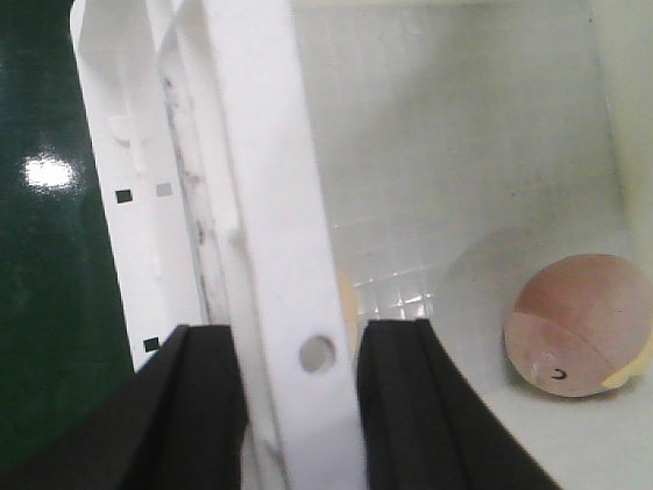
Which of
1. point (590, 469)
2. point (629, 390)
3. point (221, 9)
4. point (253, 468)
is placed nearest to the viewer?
point (221, 9)

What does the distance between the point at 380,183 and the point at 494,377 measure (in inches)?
5.71

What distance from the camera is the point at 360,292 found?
36.1 centimetres

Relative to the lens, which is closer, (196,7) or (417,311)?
(196,7)

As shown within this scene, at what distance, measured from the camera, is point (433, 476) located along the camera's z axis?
73 mm

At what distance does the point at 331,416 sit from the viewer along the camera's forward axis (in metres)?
0.096

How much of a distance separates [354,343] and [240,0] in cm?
24.5

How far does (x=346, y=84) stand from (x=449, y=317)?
0.163m

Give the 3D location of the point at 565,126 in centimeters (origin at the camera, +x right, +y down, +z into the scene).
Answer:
(17.2, -8.6, 42.1)

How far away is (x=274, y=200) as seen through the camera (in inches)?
3.69

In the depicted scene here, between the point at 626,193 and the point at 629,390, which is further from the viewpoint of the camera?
the point at 626,193

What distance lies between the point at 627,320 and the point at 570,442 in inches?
2.82

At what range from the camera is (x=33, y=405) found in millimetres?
331

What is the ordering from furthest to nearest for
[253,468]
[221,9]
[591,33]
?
[591,33]
[253,468]
[221,9]

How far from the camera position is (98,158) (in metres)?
0.327

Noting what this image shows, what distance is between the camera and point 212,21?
92mm

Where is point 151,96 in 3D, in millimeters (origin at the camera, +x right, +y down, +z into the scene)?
(-73, -63, 236)

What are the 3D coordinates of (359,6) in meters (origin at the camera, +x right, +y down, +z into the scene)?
(0.021, -0.151, 0.359)

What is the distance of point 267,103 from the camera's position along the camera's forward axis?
95 mm

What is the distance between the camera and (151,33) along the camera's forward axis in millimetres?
180

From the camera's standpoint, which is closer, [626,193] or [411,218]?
[411,218]

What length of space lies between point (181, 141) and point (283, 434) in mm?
103

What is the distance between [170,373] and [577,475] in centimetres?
25.7
